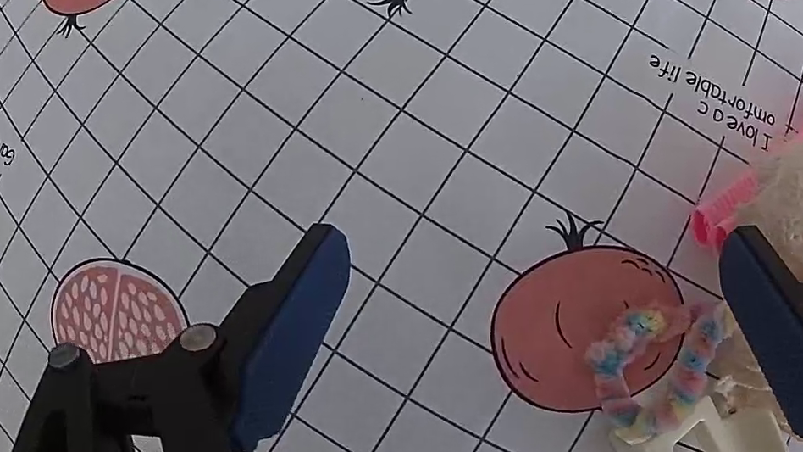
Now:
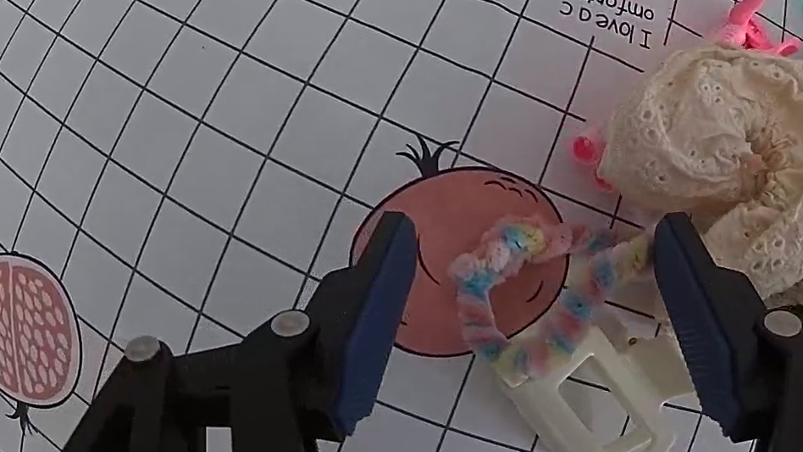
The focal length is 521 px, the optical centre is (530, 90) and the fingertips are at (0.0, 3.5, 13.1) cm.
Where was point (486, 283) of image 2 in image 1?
[618, 362]
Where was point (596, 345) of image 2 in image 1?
[706, 410]
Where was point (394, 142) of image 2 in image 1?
[545, 216]
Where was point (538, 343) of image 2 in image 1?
[662, 404]
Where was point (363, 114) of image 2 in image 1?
[518, 187]
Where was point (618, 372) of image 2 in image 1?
[719, 435]
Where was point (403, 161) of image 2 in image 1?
[552, 234]
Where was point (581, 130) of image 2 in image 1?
[707, 220]
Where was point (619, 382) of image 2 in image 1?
[719, 444]
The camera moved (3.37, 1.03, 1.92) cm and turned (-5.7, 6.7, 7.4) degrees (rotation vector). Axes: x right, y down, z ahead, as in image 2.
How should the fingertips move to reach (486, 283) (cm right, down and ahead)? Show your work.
In image 1: (618, 362)
Lens distortion: too large to triangulate
Depth by eye ≈ 14.5 cm
Right of the camera ≈ -1.3 cm
Down from the camera ≈ 5.7 cm
Offset = (right, down, depth) − fingertips = (-1.3, 5.7, 14.5) − (0.0, 3.5, 13.1) = (-1.3, 2.2, 1.4) cm
Would closing now pinch that exact spot? no
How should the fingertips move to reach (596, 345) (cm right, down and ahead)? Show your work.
In image 1: (706, 410)
Lens distortion: too large to triangulate
Depth by eye ≈ 13.7 cm
Right of the camera ≈ 1.9 cm
Down from the camera ≈ 7.4 cm
Offset = (right, down, depth) − fingertips = (1.9, 7.4, 13.7) − (0.0, 3.5, 13.1) = (1.9, 3.9, 0.6) cm
Would closing now pinch that exact spot? no
